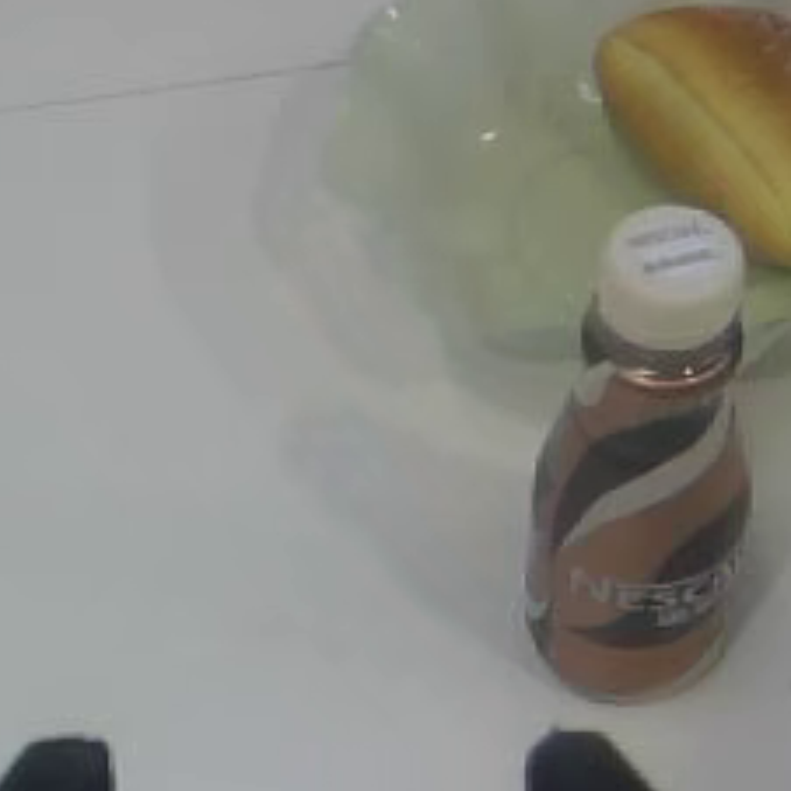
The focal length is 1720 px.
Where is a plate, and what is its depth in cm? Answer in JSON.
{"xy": [477, 162], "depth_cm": 62.4}
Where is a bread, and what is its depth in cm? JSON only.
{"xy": [726, 96], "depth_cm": 56.7}
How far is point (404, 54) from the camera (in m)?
0.62
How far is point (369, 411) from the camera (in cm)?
56.9
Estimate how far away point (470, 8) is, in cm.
63.1
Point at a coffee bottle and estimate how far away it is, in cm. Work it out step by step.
Location: (642, 463)
Endpoints: (543, 445), (742, 461)
Size in pixels = sqrt((742 - 543)^2 + (461 - 445)^2) = 200 px
Physical size ≈ 4.9 cm
Depth = focal length * physical size / size in pixels = 1720 * 4.9 / 200 = 42.1 cm
